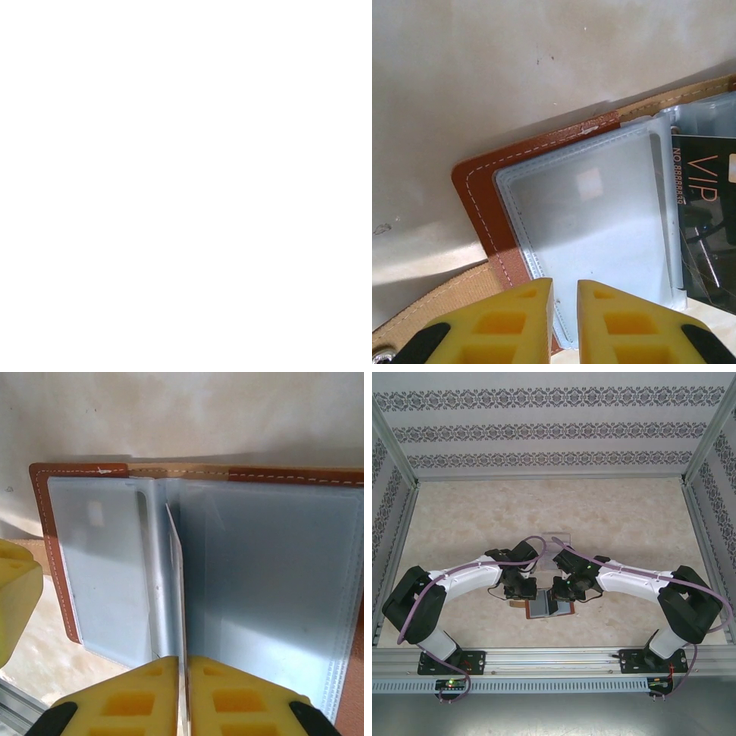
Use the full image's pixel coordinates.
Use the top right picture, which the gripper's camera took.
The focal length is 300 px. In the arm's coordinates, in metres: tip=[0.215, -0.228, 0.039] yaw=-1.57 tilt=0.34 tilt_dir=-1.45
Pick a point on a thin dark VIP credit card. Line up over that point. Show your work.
Thin dark VIP credit card: pixel (735, 228)
Going straight down, the gripper lands at: (548, 257)
Offset right in the image ≈ 0.062 m
Offset up in the image ≈ 0.013 m
Image right, in the arm's axes = (cos(yaw), sin(yaw)) = (cos(-1.57), sin(-1.57)) = (0.001, -1.000)
Image up, in the arm's axes = (-sin(yaw), cos(yaw)) = (1.000, 0.001)
Move = offset right × image right + offset up × image up = 0.062 × (0.001, -1.000) + 0.013 × (1.000, 0.001) = (0.013, -0.062) m
Goal = tip + move = (0.215, -0.228) + (0.013, -0.062) = (0.228, -0.290) m
Distance to move = √(0.013² + (-0.062)²) = 0.063 m
Lined up already (within 0.02 m)? 0.063 ≥ 0.02, so no
